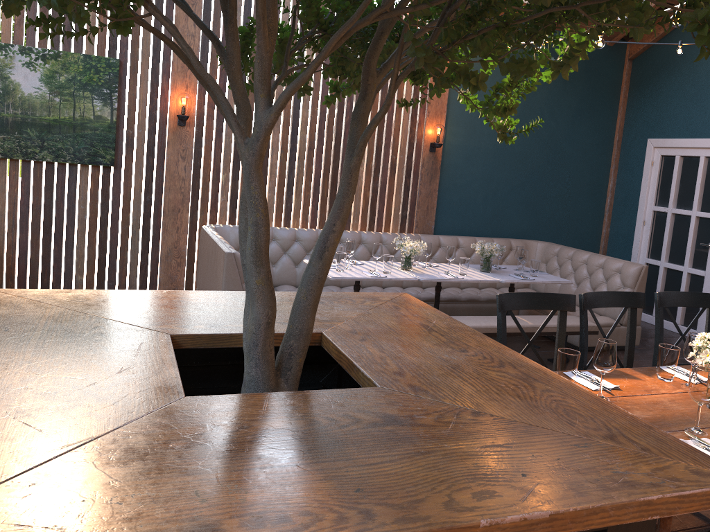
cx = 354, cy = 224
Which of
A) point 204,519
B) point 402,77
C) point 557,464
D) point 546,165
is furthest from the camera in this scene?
point 546,165

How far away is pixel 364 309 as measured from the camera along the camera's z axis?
255 centimetres

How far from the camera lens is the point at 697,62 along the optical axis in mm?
6901

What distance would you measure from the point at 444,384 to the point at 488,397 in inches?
5.1

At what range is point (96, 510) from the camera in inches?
39.6

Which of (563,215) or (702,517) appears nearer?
(702,517)

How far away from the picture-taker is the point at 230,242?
19.8ft

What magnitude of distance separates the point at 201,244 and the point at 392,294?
3.26 m

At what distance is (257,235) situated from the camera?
1.66m

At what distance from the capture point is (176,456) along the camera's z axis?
121 cm

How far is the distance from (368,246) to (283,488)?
546 centimetres

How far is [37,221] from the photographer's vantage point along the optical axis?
563 centimetres

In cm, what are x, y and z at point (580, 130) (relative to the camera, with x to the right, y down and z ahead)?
(283, -118, 769)

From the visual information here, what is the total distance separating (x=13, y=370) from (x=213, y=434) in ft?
2.04

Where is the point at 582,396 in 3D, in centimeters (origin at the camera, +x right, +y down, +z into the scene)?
(65, 49, 175)

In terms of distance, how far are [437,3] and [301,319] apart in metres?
0.95

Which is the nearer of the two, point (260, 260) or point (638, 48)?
point (260, 260)

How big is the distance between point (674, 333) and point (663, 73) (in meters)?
3.07

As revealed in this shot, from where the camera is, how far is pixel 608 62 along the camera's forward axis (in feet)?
25.3

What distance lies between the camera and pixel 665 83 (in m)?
7.29

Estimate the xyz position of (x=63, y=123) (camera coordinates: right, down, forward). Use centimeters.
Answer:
(-263, -91, 553)

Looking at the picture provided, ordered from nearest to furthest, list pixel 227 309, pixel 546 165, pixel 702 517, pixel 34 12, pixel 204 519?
pixel 204 519
pixel 227 309
pixel 702 517
pixel 34 12
pixel 546 165

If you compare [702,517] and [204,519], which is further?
[702,517]
